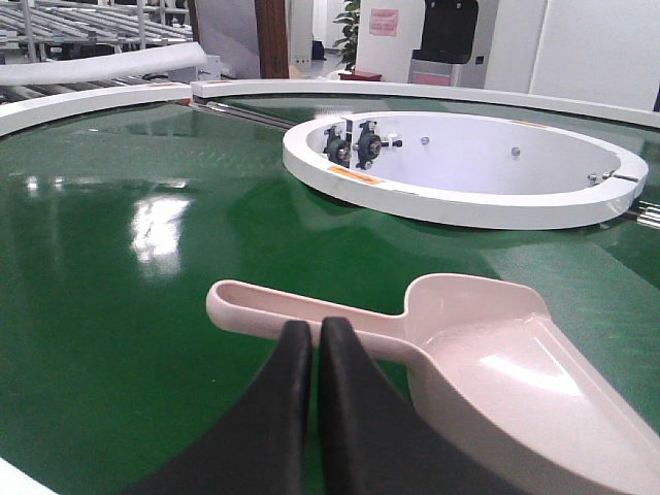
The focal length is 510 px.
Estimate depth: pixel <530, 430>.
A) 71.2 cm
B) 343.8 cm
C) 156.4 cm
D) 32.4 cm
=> D
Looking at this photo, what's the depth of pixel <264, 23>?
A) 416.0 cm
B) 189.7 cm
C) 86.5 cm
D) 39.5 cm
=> B
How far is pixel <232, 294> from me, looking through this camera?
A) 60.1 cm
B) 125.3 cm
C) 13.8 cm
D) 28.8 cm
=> D
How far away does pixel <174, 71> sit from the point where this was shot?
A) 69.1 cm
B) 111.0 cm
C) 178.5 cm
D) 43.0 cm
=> C
